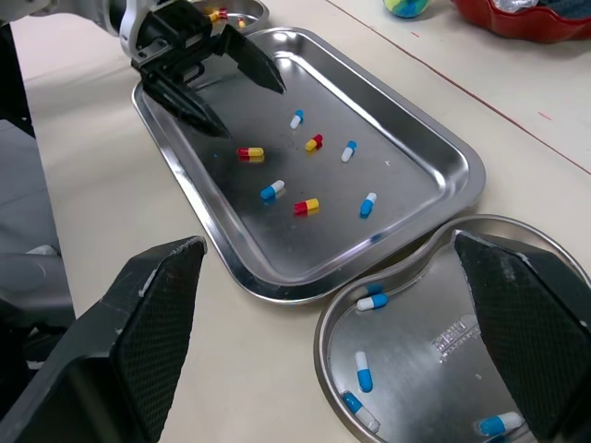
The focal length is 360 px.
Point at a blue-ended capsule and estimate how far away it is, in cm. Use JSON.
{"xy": [364, 376], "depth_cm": 20.3}
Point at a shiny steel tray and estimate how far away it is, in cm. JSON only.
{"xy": [288, 258], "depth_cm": 25.7}
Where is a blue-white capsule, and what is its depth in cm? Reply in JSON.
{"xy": [270, 191], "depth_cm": 29.1}
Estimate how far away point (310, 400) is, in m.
0.200
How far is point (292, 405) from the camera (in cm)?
19.9
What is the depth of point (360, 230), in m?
0.269
